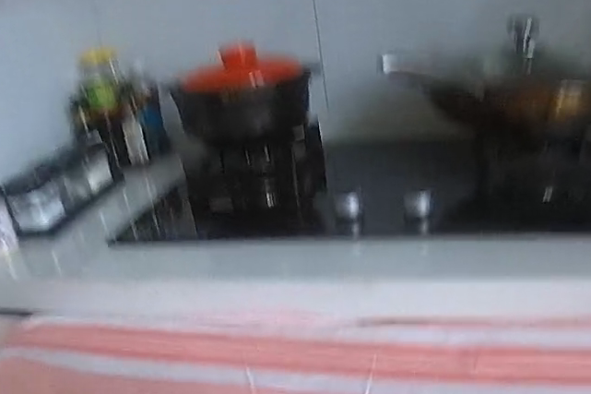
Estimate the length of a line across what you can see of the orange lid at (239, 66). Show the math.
Actual span ≈ 15.9 cm
Edges: (190, 73), (293, 59)
Span in pixels = √((293 - 190)² + (73 - 59)²) = 104 px
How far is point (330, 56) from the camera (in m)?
1.036
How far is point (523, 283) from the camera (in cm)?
55.3
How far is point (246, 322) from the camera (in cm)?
63.7
